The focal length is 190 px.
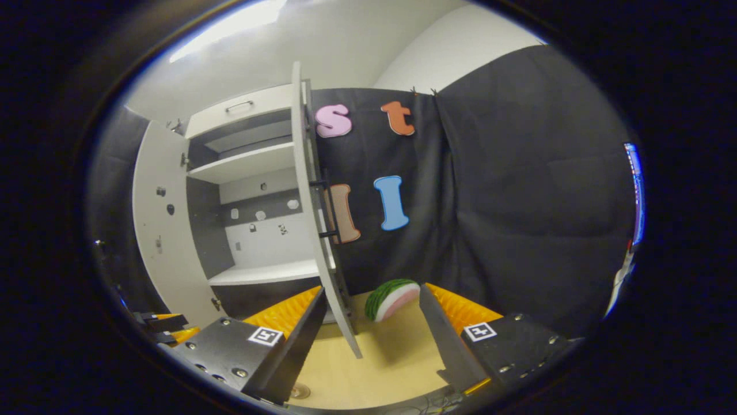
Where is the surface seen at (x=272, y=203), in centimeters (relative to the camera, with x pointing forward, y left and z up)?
(74.6, 43.7, 4.5)

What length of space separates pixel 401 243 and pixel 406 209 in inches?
8.51

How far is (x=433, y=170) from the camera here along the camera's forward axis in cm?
102.2

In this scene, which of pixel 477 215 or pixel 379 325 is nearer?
pixel 379 325

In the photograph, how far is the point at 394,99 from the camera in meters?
0.986

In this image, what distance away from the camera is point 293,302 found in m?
0.111

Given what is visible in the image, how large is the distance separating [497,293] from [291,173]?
1.331m

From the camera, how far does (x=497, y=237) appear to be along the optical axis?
2.690 ft

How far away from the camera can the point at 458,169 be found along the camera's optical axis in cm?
103.4

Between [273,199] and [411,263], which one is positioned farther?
[411,263]

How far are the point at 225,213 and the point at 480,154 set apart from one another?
4.477ft

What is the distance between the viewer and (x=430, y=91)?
45.05 inches

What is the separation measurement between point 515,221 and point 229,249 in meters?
1.399

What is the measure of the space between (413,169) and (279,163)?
0.718 metres

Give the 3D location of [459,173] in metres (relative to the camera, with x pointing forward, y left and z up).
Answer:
(1.032, -0.564, 0.270)

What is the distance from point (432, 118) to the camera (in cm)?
104.9

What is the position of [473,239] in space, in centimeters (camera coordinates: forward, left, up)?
(97.3, -62.2, -18.7)

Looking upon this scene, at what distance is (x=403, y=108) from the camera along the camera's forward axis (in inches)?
39.24

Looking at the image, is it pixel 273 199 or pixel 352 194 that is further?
pixel 352 194

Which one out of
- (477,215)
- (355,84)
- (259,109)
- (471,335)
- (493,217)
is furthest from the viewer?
(355,84)

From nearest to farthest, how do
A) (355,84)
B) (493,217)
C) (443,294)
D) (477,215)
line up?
(443,294)
(493,217)
(477,215)
(355,84)

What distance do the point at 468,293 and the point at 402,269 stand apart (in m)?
0.551

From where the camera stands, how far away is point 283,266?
2.253ft
